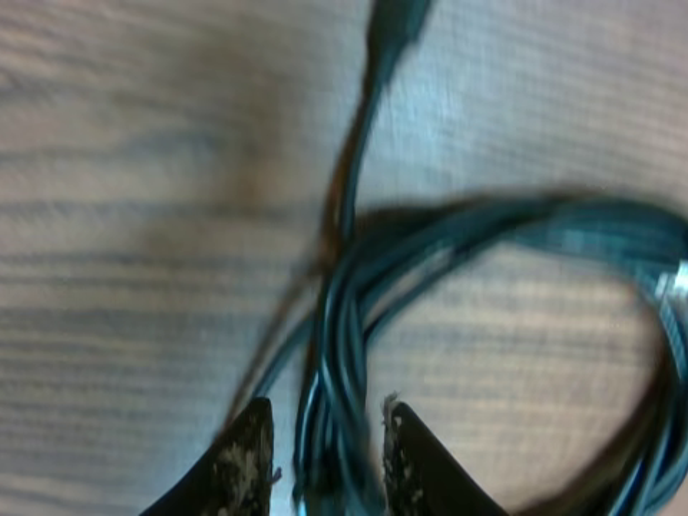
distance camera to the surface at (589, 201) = 0.143 m
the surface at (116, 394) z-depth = 0.142 m
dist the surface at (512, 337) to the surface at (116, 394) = 0.126 m
